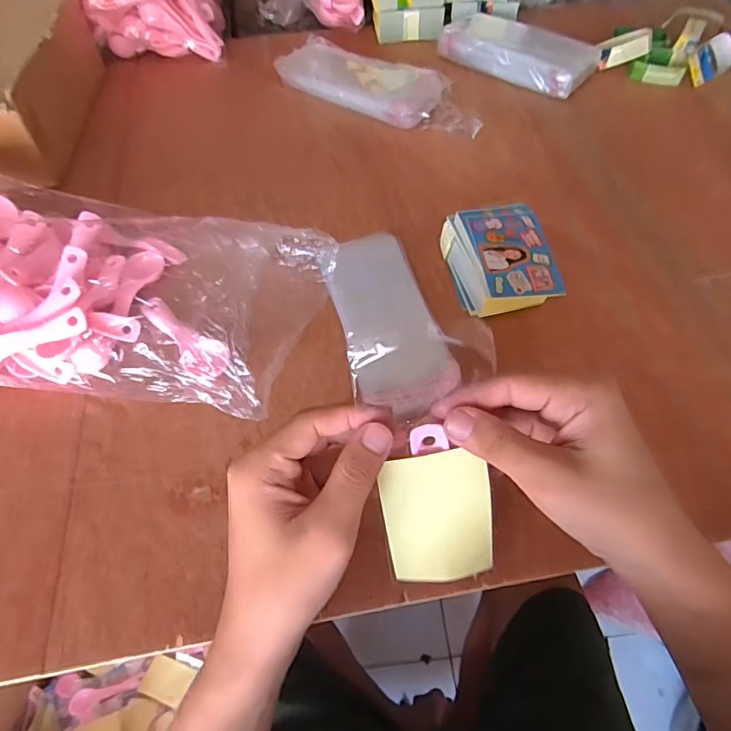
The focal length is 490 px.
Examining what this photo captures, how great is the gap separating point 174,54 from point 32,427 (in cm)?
61.6

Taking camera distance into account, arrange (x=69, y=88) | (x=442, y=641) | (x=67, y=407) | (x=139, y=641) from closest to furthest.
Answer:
(x=139, y=641), (x=67, y=407), (x=69, y=88), (x=442, y=641)

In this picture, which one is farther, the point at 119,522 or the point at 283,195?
the point at 283,195

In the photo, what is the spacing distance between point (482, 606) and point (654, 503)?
61.1 centimetres

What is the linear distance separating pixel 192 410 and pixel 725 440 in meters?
0.41

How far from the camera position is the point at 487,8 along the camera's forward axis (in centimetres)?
74.5

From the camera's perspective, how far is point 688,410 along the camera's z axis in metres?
0.39

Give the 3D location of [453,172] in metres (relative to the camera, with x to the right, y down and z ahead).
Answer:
(0.102, -0.222, 0.566)

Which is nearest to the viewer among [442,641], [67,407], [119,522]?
[119,522]

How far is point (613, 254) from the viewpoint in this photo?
0.49 metres

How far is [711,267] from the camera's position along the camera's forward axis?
0.47 m

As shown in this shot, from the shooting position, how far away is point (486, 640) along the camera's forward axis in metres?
0.72

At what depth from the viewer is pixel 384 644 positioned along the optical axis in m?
1.14

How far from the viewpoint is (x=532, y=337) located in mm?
432

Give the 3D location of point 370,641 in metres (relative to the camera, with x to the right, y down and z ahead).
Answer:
(0.011, 0.644, 1.143)

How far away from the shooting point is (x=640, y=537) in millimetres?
223

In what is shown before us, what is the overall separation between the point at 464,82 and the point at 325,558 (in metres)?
0.68

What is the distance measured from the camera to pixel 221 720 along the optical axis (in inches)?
9.10

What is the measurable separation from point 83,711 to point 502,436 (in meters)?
0.99

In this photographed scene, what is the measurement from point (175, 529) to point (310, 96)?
562mm

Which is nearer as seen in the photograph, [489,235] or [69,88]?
[489,235]

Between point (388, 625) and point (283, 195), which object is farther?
point (388, 625)

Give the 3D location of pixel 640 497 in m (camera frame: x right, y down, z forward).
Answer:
(0.124, 0.060, 0.222)
